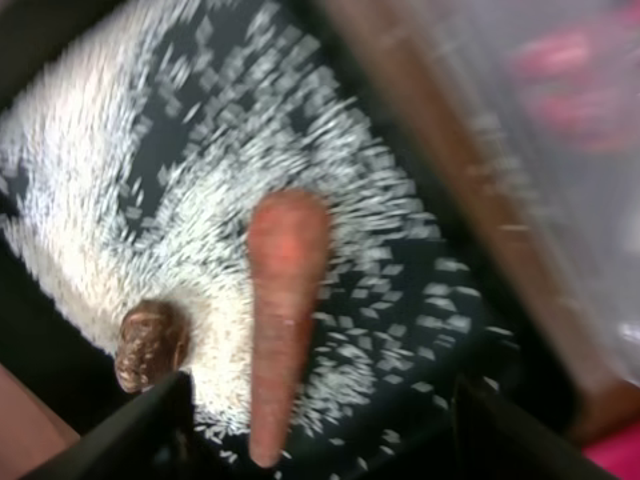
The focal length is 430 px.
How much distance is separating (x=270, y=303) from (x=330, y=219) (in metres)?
0.044

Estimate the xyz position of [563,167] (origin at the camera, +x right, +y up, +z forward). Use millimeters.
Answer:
(110, 33, 192)

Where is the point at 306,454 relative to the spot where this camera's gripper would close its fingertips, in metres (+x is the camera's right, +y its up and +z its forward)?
(-0.008, -0.085, 0.144)

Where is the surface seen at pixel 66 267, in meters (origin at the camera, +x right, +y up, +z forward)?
(-0.124, -0.013, 0.211)

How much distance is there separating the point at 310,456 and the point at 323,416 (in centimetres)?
2.7

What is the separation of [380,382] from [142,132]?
0.554ft

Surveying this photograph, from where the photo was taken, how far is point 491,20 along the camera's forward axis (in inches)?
7.04

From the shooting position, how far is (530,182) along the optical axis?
0.639ft

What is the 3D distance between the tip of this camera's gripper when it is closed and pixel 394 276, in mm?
122

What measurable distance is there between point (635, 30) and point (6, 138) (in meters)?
0.270

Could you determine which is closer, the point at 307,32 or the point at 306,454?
the point at 307,32

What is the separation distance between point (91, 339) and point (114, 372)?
2.1 cm

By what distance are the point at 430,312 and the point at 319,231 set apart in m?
0.078

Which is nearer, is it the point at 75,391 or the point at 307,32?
the point at 307,32

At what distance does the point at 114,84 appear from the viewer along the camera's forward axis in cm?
19.0

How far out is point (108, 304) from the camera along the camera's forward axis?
216 millimetres

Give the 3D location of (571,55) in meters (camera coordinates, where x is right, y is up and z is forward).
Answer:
(0.102, 0.075, 0.172)

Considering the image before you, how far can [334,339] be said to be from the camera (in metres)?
0.220

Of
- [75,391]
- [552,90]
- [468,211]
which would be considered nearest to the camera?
[552,90]

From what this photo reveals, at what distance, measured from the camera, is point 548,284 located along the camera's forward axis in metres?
0.214

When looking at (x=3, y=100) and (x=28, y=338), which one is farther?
(x=28, y=338)

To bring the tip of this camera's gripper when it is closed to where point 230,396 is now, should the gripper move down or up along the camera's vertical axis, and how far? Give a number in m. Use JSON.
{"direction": "down", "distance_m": 0.048}

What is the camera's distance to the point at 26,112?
194mm

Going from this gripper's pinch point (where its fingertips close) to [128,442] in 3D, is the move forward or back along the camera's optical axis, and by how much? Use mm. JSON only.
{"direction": "back", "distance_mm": 28}

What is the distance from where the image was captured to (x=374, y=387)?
227 mm

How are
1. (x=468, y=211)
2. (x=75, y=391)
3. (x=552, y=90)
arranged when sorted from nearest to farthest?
(x=552, y=90) < (x=468, y=211) < (x=75, y=391)

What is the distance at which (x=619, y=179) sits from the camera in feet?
0.635
